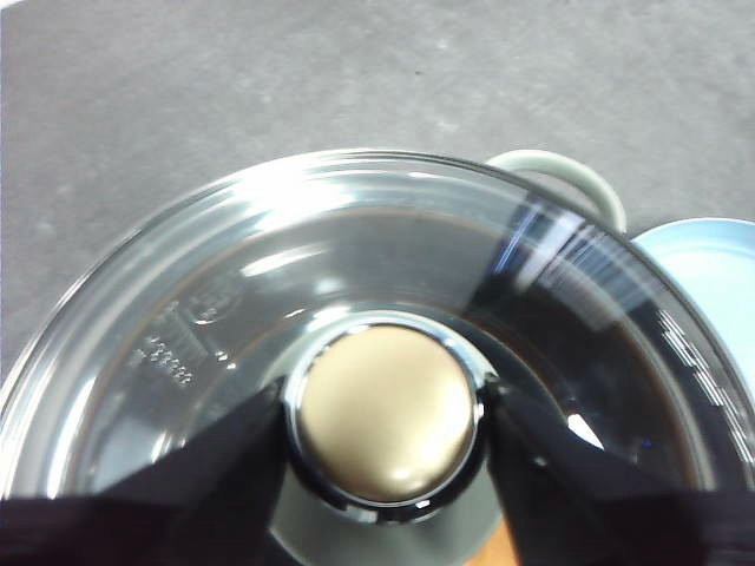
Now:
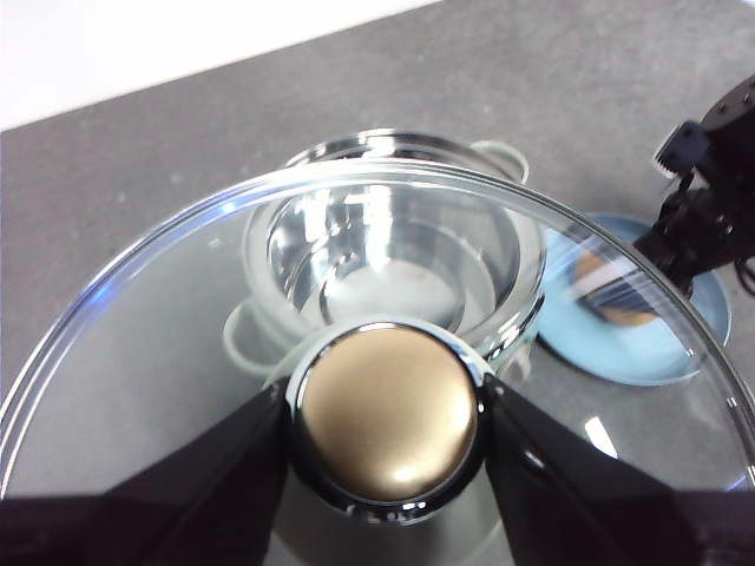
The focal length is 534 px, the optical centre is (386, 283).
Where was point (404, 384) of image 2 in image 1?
moved
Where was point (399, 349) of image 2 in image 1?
moved
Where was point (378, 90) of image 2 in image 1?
[260, 28]
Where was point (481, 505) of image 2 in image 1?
moved
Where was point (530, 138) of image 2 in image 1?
[522, 84]
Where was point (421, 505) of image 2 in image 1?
moved
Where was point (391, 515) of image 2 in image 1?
moved
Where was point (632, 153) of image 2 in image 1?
[679, 89]
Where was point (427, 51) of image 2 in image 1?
out of view
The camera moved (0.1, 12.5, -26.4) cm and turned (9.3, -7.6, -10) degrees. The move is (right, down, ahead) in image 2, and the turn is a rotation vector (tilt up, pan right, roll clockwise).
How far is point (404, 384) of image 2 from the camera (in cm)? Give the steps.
Match in image 1: it moved, so can't triangulate
Depth ≈ 10.7 cm
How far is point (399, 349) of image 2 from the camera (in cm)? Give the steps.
Match in image 1: it moved, so can't triangulate
Depth ≈ 11.2 cm
